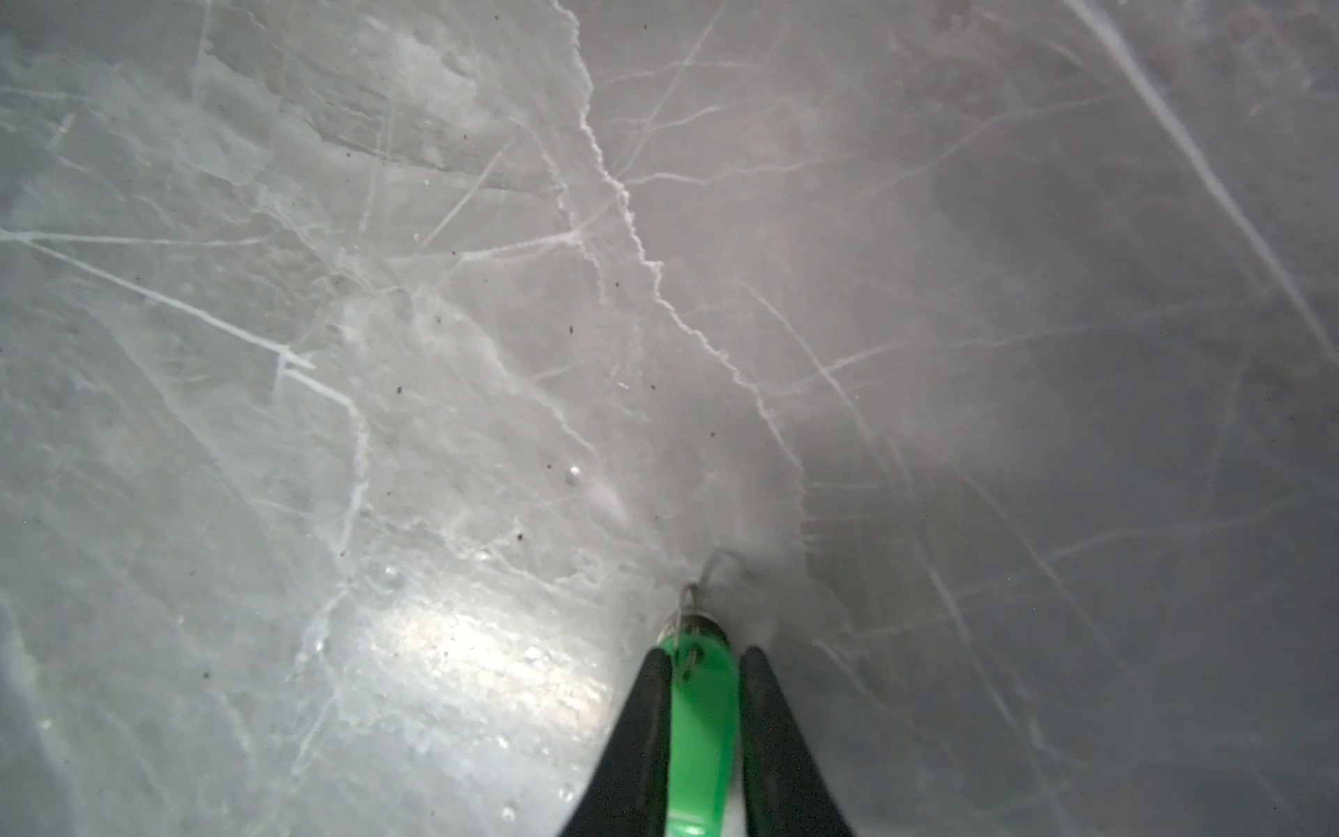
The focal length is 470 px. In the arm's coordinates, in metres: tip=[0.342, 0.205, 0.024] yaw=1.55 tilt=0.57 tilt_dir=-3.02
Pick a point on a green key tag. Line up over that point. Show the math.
Green key tag: at (699, 714)
Spot straight below the gripper: (696, 668)
Offset right in the picture ≈ 0.001 m
Offset up in the picture ≈ -0.007 m
Picture right, in the arm's axes = (cos(yaw), sin(yaw)) = (cos(1.55), sin(1.55)) = (0.021, 1.000)
Picture up, in the arm's axes = (-sin(yaw), cos(yaw)) = (-1.000, 0.021)
Move = offset right * picture right + offset up * picture up = 0.001 * (0.021, 1.000) + (-0.007) * (-1.000, 0.021) = (0.007, 0.001) m
Target = tip + move = (0.342, 0.205) + (0.007, 0.001) = (0.349, 0.206) m
Distance to move = sqrt(0.007^2 + 0.001^2) = 0.007 m
Lined up before moving (within 0.02 m)? 0.007 < 0.02, so yes
